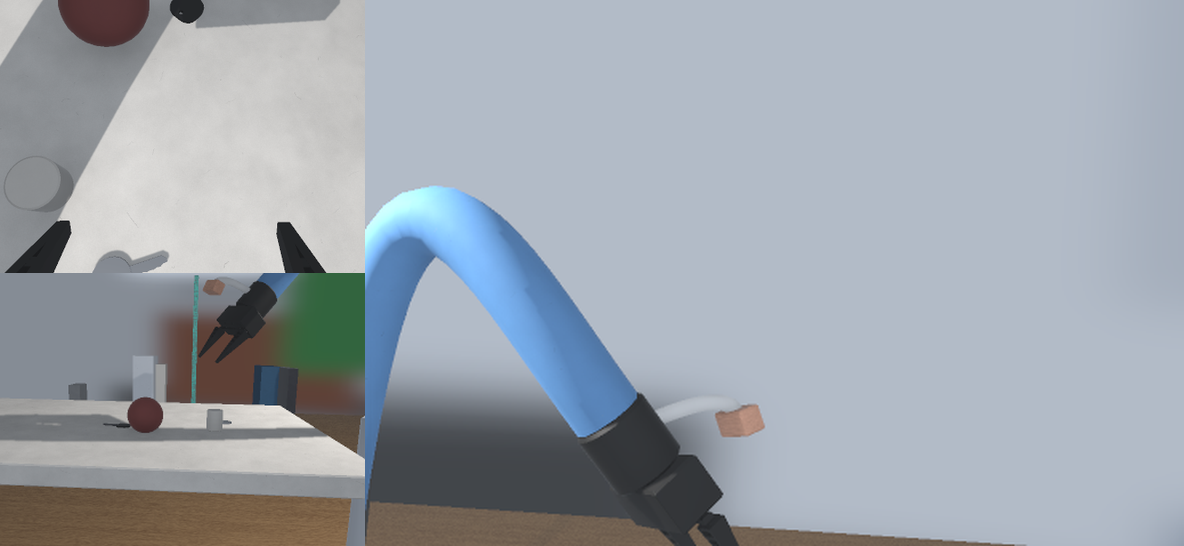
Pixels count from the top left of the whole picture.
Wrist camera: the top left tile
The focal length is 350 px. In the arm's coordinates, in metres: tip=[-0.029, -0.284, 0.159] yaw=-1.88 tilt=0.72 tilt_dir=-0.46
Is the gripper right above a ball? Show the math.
Ball: pixel (103, 2)
Spot straight below the gripper: (163, 225)
Offset right in the image ≈ -0.048 m
Offset up in the image ≈ 0.137 m
Image right, in the arm's axes = (cos(yaw), sin(yaw)) = (cos(-1.88), sin(-1.88)) = (-0.304, -0.953)
Image up, in the arm's axes = (-sin(yaw), cos(yaw)) = (0.953, -0.304)
Move = offset right · image right + offset up · image up = -0.048 · (-0.304, -0.953) + 0.137 · (0.953, -0.304) = (0.145, 0.004) m
Target = tip + move = (-0.029, -0.284) + (0.145, 0.004) = (0.116, -0.280) m
Length of the move = √(0.145² + 0.004²) = 0.145 m
Lined up (within 0.02 m)? 0.145 ≥ 0.02, so no
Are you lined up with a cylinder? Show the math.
Cylinder: pixel (38, 184)
Spot straight below the gripper: (163, 225)
Offset right in the image ≈ -0.074 m
Offset up in the image ≈ 0.022 m
Image right, in the arm's axes = (cos(yaw), sin(yaw)) = (cos(-1.88), sin(-1.88)) = (-0.304, -0.953)
Image up, in the arm's axes = (-sin(yaw), cos(yaw)) = (0.953, -0.304)
Move = offset right · image right + offset up · image up = -0.074 · (-0.304, -0.953) + 0.022 · (0.953, -0.304) = (0.043, 0.064) m
Target = tip + move = (-0.029, -0.284) + (0.043, 0.064) = (0.014, -0.220) m
Length of the move = √(0.043² + 0.064²) = 0.077 m
Lined up (within 0.02 m)? 0.077 ≥ 0.02, so no
